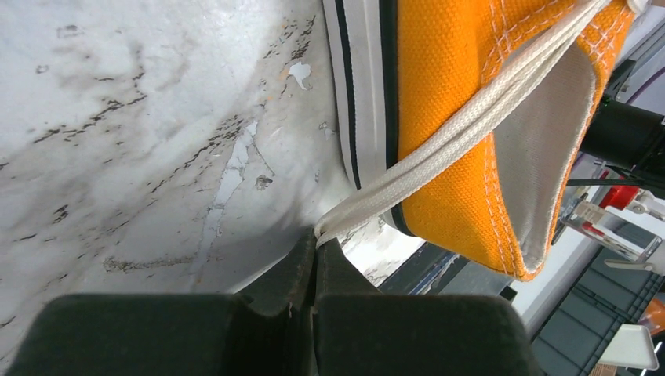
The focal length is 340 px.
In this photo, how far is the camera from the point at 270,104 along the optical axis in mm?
102

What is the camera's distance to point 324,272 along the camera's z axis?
93mm

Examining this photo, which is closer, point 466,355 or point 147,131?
point 466,355

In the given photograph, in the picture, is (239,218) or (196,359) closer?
(196,359)

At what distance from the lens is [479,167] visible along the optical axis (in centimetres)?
9.5

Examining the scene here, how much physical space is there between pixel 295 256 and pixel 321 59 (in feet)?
0.203

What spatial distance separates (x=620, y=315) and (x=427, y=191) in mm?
2645

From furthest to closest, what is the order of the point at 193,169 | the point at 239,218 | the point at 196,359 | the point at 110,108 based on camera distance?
the point at 239,218, the point at 193,169, the point at 110,108, the point at 196,359

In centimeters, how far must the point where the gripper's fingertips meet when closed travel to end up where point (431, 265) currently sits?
18.4

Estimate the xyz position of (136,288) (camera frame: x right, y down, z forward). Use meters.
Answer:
(-0.062, 0.030, 0.104)

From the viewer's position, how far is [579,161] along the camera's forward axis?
1.629ft

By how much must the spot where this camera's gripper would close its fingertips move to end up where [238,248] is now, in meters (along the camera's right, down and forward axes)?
(-0.029, 0.002, -0.024)

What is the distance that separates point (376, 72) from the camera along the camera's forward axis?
91mm

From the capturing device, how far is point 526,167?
0.395 ft

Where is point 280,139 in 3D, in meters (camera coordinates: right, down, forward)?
(-0.018, -0.017, 0.112)

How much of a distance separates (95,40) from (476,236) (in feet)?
0.360

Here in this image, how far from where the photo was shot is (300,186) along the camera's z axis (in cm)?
13.1

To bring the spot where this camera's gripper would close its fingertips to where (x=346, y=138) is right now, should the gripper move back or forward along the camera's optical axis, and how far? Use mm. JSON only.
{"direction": "back", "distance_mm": 28}

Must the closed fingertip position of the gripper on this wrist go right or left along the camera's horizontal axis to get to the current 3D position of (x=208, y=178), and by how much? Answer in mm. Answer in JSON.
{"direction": "left", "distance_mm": 31}

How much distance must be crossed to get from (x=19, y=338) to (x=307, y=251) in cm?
8.0

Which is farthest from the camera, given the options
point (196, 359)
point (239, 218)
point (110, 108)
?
point (239, 218)

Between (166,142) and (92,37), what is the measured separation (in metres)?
0.028

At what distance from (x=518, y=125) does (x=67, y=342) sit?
130mm

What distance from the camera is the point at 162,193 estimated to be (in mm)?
94

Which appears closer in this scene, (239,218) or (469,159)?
(469,159)

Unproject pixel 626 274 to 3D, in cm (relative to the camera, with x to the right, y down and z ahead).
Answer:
(187.4, 53.2, 216.0)

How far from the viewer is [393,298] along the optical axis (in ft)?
0.111
